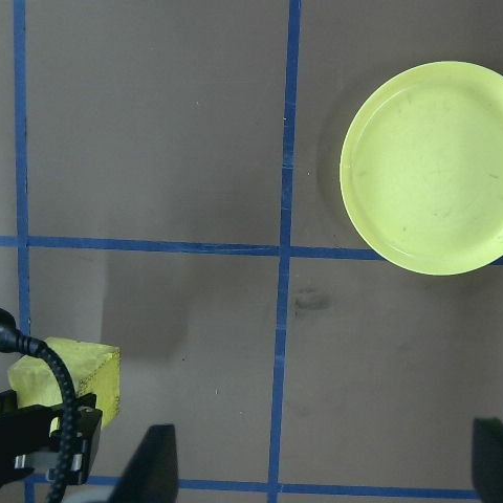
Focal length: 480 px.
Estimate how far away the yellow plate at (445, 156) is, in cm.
41.9
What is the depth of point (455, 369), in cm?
47.0
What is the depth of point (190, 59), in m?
0.43
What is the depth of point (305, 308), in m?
0.46
